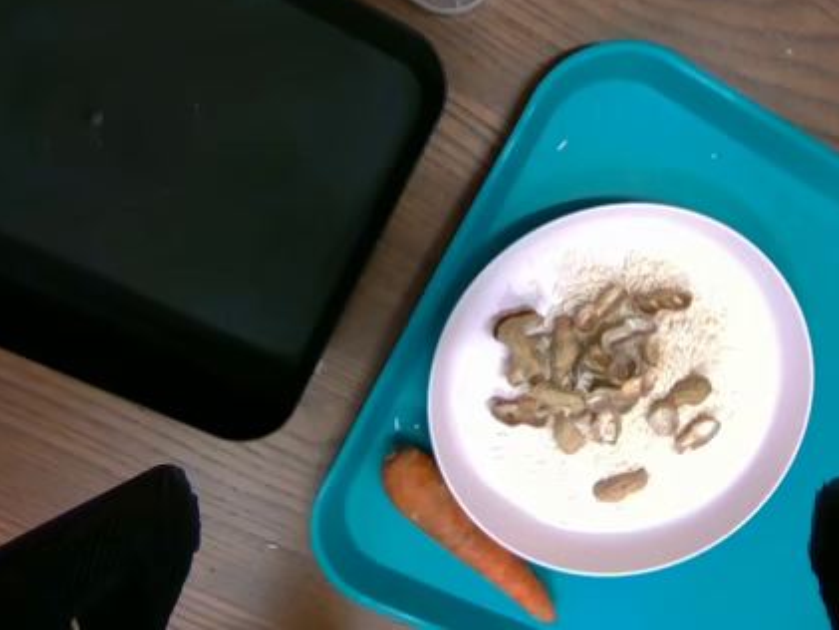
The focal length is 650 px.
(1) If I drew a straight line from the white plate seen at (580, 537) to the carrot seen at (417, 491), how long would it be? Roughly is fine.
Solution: Around 9 centimetres, point to point.
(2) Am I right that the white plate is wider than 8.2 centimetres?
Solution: Yes
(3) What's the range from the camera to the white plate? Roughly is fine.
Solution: Approximately 33 centimetres.
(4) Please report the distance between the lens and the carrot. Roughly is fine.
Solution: Around 30 centimetres.
